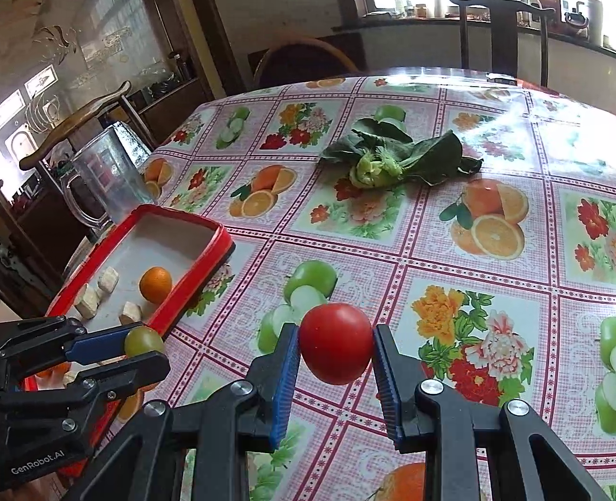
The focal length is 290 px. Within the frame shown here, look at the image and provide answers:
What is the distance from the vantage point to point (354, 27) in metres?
1.199

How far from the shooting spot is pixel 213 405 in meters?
0.071

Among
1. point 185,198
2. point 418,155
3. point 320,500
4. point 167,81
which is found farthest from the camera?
point 167,81

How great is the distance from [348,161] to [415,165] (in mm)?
72

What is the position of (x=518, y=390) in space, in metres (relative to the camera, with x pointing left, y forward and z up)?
(-0.125, 0.129, -0.085)

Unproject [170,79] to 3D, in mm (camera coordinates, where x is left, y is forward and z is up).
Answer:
(737, 1228, 889)

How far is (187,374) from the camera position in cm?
20.5

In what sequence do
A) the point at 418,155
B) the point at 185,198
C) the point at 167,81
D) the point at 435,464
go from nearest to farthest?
the point at 435,464 → the point at 418,155 → the point at 185,198 → the point at 167,81

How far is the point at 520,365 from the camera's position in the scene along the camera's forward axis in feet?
0.454

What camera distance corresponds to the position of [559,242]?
176mm

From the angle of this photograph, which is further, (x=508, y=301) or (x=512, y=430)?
(x=508, y=301)

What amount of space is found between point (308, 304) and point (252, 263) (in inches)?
2.97

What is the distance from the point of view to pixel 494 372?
0.470 feet

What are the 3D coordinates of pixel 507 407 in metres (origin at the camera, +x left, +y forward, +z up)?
(-0.055, 0.060, -0.045)

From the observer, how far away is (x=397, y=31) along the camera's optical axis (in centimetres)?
110.0

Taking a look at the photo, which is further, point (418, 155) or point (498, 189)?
point (418, 155)

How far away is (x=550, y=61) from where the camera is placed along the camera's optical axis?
0.715 m

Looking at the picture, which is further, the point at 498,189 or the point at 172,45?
the point at 172,45

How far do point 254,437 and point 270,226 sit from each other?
24.0 cm

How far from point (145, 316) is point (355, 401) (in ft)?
0.708

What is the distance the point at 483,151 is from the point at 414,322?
20.6 centimetres

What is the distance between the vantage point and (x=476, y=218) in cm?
22.2

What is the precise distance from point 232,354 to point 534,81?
143.5cm
